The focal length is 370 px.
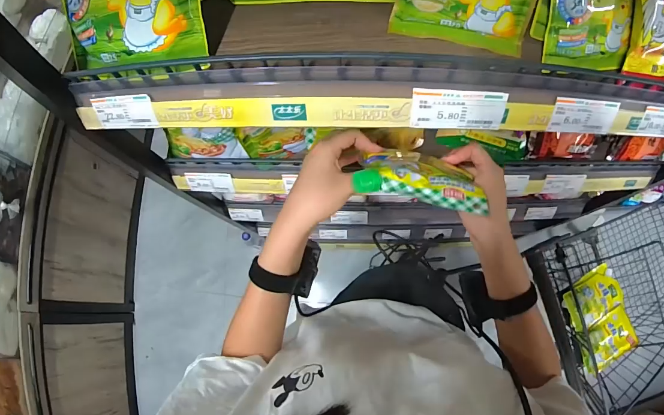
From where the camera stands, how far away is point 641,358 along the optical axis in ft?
2.229

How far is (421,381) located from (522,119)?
0.833ft

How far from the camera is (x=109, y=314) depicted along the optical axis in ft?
4.185

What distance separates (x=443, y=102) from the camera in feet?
0.967

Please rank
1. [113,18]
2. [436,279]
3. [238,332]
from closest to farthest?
[113,18], [238,332], [436,279]

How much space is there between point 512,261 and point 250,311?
286 millimetres

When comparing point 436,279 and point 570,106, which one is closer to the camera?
point 570,106

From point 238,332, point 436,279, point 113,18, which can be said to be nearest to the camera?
point 113,18

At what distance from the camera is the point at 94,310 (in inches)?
46.12

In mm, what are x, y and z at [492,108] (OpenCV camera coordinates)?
(141, -86, 296)

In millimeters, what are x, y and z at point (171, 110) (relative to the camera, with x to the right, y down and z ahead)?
(-157, -87, 321)

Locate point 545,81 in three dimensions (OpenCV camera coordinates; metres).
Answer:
(0.191, -0.111, 0.278)

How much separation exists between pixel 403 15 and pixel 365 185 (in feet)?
0.523

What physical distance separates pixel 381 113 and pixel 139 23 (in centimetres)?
23.6

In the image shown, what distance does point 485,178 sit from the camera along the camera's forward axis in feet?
1.259

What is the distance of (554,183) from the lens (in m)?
0.524

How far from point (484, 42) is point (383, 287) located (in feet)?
1.341

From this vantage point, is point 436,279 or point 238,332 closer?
point 238,332

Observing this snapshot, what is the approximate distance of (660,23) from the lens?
0.209 meters

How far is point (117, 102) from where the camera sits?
31.9 centimetres

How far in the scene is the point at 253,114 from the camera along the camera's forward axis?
0.319 m

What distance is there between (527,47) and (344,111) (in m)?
0.184
